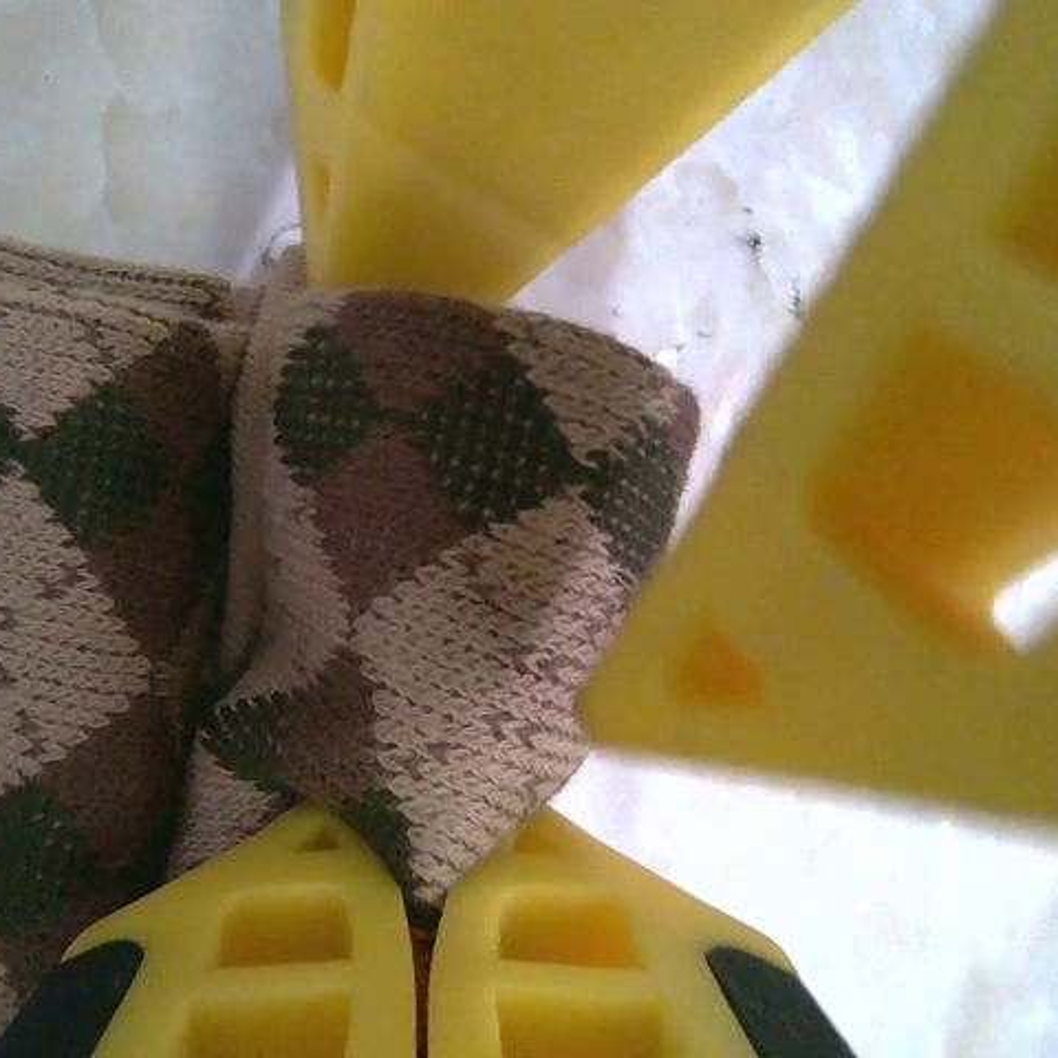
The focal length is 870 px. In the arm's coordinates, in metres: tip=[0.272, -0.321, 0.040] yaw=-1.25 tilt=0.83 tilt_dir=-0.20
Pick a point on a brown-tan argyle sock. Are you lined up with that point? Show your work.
Brown-tan argyle sock: at (430, 508)
Spot straight below the gripper: (329, 831)
Error right in the image ≈ -0.013 m (as if seen from straight overhead; perspective puts the point's pixel right of the landing spot)
Error up in the image ≈ 0.031 m
Image right, in the arm's axes = (cos(yaw), sin(yaw)) = (cos(-1.25), sin(-1.25)) = (0.315, -0.949)
Image up, in the arm's axes = (-sin(yaw), cos(yaw)) = (0.949, 0.315)
Move = error right × image right + error up × image up = -0.013 × (0.315, -0.949) + 0.031 × (0.949, 0.315) = (0.025, 0.022) m
Target = tip + move = (0.272, -0.321) + (0.025, 0.022) = (0.297, -0.299) m
Length of the move = √(0.025² + 0.022²) = 0.033 m
Lined up (within 0.02 m)? 0.033 ≥ 0.02, so no
